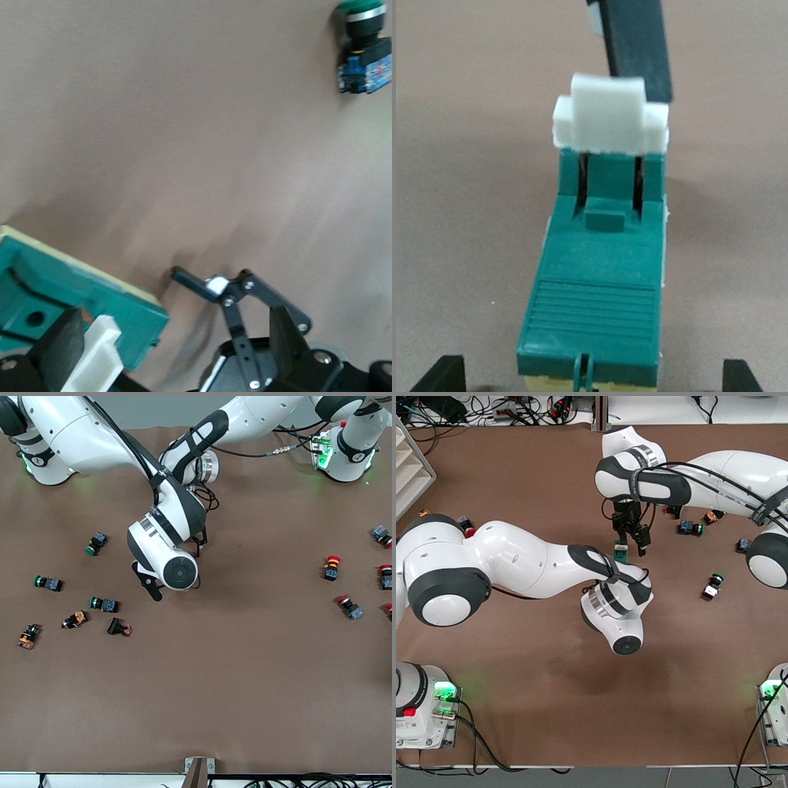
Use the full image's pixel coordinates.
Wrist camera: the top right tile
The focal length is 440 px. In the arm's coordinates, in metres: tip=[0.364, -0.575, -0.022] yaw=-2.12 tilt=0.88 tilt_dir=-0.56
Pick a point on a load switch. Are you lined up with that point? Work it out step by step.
Load switch: pixel (595, 270)
Where the gripper would land if lowered vertically: (594, 383)
Error right in the image ≈ 0.002 m
Error up in the image ≈ 0.022 m
Image right, in the arm's axes = (cos(yaw), sin(yaw)) = (cos(-2.12), sin(-2.12)) = (-0.522, -0.853)
Image up, in the arm's axes = (-sin(yaw), cos(yaw)) = (0.853, -0.522)
Move = error right × image right + error up × image up = 0.002 × (-0.522, -0.853) + 0.022 × (0.853, -0.522) = (0.018, -0.013) m
Target = tip + move = (0.364, -0.575) + (0.018, -0.013) = (0.382, -0.588) m
Length of the move = √(0.018² + (-0.013)²) = 0.022 m
Lined up (within 0.02 m)? 0.022 ≥ 0.02, so no
